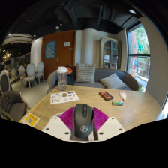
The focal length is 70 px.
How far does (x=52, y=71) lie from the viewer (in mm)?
3073

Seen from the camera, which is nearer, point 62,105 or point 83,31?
point 62,105

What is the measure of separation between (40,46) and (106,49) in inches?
126.05

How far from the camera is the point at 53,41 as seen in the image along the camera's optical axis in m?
2.454

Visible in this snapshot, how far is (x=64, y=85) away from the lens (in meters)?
0.590

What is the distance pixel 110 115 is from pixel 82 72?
3.976ft

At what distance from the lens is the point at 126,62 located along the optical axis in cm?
186.5

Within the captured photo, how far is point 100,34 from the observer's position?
2229 mm

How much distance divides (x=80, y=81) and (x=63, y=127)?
138.6cm

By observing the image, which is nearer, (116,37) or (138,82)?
(138,82)

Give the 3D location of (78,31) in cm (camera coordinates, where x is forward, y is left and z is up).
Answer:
(221.0, 25.7, 235.1)

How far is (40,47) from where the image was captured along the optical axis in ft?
8.046

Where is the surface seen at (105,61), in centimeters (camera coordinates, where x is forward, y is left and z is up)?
(229.9, -80.5, 85.8)

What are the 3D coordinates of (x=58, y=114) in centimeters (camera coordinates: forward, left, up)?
(33.0, 14.6, -17.7)

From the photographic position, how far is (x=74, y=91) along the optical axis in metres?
0.600

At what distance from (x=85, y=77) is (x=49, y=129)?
139.9cm

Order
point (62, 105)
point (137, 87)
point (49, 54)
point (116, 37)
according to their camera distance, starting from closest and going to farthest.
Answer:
1. point (62, 105)
2. point (137, 87)
3. point (116, 37)
4. point (49, 54)

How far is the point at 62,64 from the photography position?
2.928 metres

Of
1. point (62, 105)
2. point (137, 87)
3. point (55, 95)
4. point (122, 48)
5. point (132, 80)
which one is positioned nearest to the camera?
point (62, 105)

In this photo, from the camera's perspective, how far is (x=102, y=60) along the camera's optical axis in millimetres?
2292

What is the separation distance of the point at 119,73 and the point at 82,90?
1.269 metres

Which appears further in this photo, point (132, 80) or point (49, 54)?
point (49, 54)

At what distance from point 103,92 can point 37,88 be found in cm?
263.0
